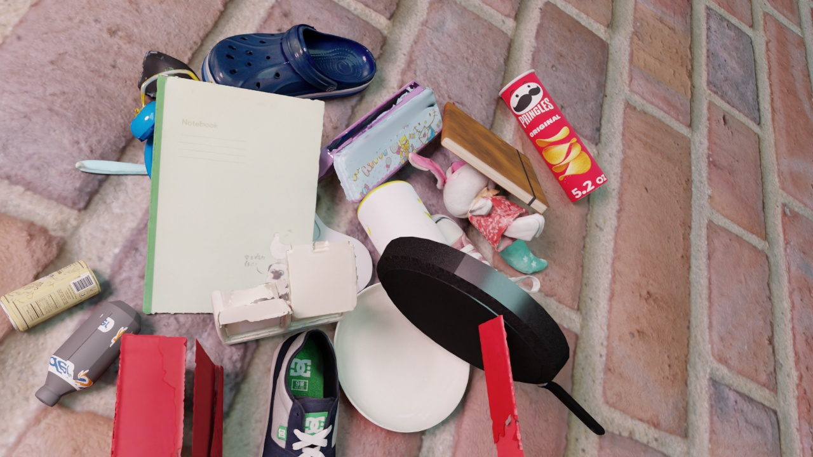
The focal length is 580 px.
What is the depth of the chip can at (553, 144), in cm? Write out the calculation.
Opposite edges: (513, 79), (590, 193)
Actual size across the view: about 22.8 cm
Size in the image = sqrt((590 - 513)^2 + (193 - 79)^2) = 138 px
Depth = focal length * actual size / size in the image = 580 * 22.8 / 138 = 95.8 cm
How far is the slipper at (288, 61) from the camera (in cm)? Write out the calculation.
Opposite edges: (213, 46), (375, 73)
Actual size across the view: about 22.0 cm
Size in the image = sqrt((375 - 213)^2 + (73 - 46)^2) = 164 px
Depth = focal length * actual size / size in the image = 580 * 22.0 / 164 = 77.8 cm
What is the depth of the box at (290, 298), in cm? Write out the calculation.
Opposite edges: (211, 305), (357, 273)
Actual size across the view: about 14.8 cm
Size in the image = sqrt((357 - 211)^2 + (305 - 273)^2) = 149 px
Depth = focal length * actual size / size in the image = 580 * 14.8 / 149 = 57.6 cm
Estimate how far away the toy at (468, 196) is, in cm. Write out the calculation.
Opposite edges: (409, 154), (531, 240)
Actual size across the view: about 20.4 cm
Size in the image = sqrt((531 - 409)^2 + (240 - 154)^2) = 149 px
Depth = focal length * actual size / size in the image = 580 * 20.4 / 149 = 79.4 cm
